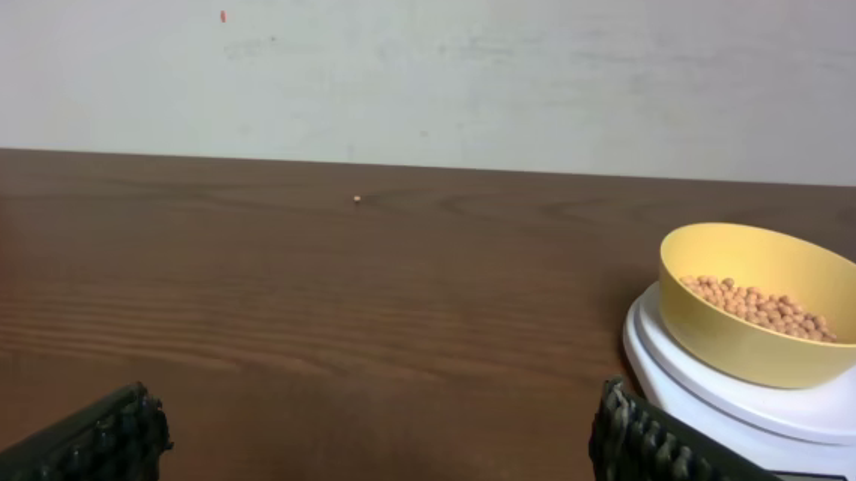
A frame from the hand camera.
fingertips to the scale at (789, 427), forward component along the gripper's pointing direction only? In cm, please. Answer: About 11.6 cm.
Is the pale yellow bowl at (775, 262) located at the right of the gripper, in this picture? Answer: Yes
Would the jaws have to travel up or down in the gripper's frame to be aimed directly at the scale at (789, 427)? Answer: Move down.
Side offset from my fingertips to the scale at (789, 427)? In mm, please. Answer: Around 213 mm right.
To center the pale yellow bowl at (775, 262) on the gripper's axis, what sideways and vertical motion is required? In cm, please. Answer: Shift 25.9 cm right and 7.8 cm down.
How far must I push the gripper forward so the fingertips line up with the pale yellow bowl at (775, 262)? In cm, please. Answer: Roughly 21.2 cm ahead of the tips.
